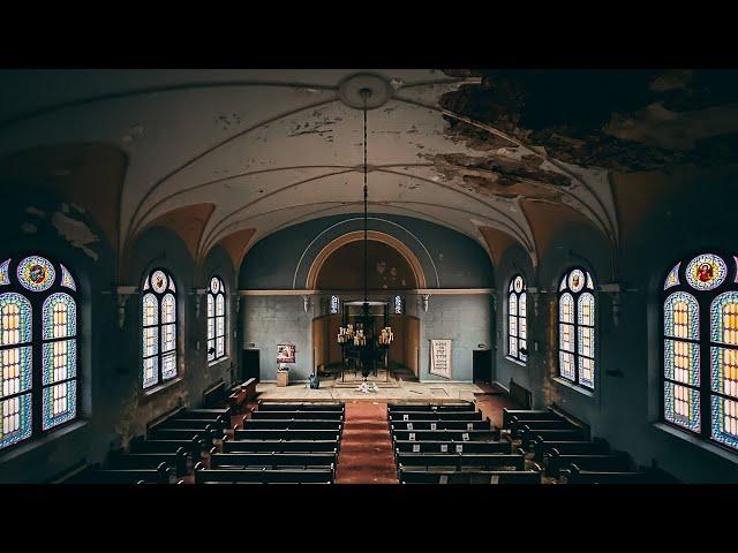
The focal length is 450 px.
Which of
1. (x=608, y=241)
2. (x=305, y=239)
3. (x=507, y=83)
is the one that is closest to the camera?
(x=507, y=83)

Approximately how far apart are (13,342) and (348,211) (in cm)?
1303

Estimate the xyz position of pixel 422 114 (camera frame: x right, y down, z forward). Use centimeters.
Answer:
(101, -305, 838)

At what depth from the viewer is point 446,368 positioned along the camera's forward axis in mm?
20312

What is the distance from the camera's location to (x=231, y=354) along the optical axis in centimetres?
1916

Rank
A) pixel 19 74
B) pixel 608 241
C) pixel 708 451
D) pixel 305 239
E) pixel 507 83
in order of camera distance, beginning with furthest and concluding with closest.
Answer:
pixel 305 239, pixel 608 241, pixel 708 451, pixel 507 83, pixel 19 74

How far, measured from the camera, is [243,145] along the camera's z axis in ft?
30.9

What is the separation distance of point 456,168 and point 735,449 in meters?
8.19

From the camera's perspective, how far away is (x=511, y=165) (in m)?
10.4

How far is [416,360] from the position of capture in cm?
2114

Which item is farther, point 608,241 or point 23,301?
point 608,241

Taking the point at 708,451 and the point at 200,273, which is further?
the point at 200,273

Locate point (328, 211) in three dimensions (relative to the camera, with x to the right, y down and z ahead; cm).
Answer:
(-173, -276, 1884)

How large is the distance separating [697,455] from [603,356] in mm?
3409

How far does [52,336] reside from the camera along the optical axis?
931cm

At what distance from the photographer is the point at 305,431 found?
11070 mm

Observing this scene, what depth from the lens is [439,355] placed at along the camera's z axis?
20.4 metres

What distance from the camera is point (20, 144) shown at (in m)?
6.71

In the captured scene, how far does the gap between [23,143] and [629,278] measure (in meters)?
12.1

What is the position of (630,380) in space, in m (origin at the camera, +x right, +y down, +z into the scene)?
(6.12, 2.45, 10.44)

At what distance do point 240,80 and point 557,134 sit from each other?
548 centimetres

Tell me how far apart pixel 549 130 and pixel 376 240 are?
1332cm
